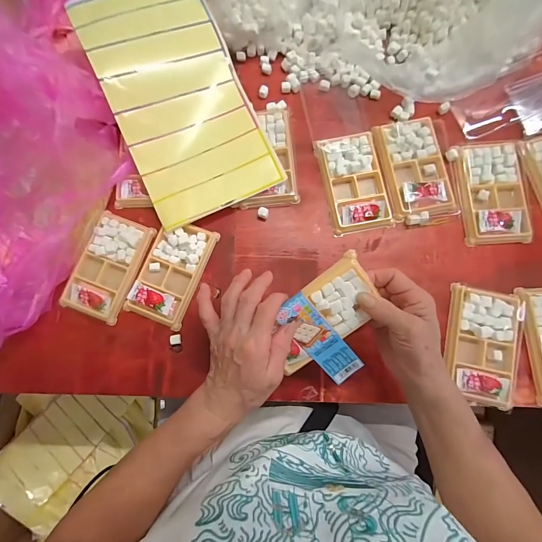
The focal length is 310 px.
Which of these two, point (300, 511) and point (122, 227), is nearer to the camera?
point (300, 511)

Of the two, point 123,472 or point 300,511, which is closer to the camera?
point 300,511

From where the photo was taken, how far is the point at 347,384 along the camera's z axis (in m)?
0.389

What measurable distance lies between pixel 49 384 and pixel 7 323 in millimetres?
102

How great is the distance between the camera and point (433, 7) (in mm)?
453

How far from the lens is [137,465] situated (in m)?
0.293

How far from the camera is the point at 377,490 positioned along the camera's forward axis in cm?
24.0

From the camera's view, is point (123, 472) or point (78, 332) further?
point (78, 332)

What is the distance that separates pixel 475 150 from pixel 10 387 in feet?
2.292

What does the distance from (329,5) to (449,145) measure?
0.254 metres

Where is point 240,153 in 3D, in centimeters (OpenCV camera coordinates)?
(-4.3, -15.9, 42.5)

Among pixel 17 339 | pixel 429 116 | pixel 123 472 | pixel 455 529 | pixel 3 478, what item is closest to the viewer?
pixel 455 529

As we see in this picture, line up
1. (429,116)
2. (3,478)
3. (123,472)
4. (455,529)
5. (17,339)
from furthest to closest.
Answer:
(3,478) > (429,116) > (17,339) > (123,472) > (455,529)

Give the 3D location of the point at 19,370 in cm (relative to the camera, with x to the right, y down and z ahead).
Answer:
(-33.8, 13.4, 39.1)

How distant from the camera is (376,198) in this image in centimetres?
42.8

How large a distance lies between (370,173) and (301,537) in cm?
40.4

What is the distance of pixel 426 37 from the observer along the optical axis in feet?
1.523

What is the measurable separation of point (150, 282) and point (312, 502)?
306 mm

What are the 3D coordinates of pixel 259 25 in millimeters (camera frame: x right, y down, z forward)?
(-19, -348, 453)

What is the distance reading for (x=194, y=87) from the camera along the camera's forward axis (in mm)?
432

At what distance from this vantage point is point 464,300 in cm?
40.1

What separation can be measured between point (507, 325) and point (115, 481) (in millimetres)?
470

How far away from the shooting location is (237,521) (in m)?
0.203
